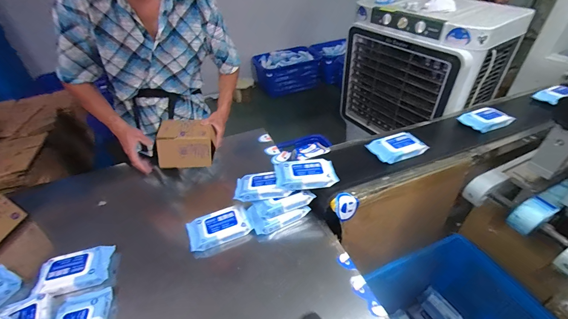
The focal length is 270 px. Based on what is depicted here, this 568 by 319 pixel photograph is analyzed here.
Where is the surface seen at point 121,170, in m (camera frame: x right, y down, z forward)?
(-0.653, 0.043, 1.091)

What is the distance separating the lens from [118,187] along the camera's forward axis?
1125mm

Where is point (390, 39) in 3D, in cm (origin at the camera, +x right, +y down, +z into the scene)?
(48.5, -54.8, 123.6)

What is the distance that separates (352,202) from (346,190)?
0.051 m

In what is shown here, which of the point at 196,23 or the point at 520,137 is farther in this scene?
the point at 520,137

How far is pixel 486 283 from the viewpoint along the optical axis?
1.075 m

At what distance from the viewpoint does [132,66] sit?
81.7cm

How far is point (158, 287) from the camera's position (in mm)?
776

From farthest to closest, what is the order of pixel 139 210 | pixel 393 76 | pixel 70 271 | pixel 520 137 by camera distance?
pixel 393 76, pixel 139 210, pixel 520 137, pixel 70 271

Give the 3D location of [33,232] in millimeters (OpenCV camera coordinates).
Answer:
(-825, 241, 893)

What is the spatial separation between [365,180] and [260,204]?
1.088ft

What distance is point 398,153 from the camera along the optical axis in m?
0.877

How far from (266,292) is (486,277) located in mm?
934

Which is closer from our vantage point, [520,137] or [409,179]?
[409,179]

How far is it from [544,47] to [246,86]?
228.0 centimetres

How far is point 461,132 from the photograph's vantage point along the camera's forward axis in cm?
105.2

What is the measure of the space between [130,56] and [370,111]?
1229 mm

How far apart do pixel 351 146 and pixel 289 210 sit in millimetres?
344

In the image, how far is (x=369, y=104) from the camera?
5.121 ft

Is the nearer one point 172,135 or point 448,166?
point 172,135

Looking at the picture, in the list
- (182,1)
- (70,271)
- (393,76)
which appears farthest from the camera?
(393,76)

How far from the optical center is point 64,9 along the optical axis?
2.140ft

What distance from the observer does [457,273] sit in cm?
113.4
